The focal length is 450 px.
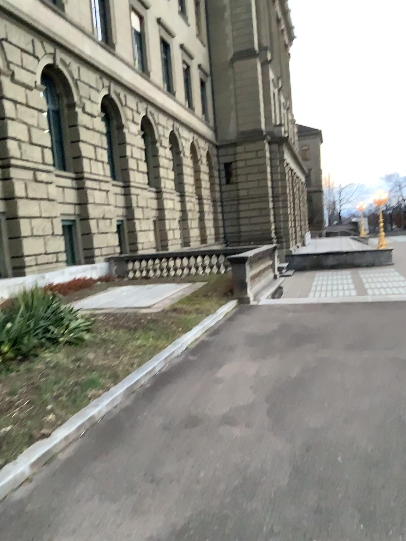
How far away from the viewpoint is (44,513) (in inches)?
102

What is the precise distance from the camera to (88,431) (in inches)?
146

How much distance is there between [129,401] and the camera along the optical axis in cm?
437

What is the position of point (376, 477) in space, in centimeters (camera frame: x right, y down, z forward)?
(107, 131, 276)

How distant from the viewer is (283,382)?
462 centimetres

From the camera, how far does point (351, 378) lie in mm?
4582

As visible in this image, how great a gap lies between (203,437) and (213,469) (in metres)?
0.49

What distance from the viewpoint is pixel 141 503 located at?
2645 mm

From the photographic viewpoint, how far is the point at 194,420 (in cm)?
378

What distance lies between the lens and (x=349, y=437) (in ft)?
10.8

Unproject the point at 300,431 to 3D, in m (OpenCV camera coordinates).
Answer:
(0.75, 1.28, 3.44)

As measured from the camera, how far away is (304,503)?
8.35ft

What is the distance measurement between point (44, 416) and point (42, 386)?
66cm

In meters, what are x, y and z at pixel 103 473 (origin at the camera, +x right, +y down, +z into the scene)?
(-0.66, 1.40, 3.01)
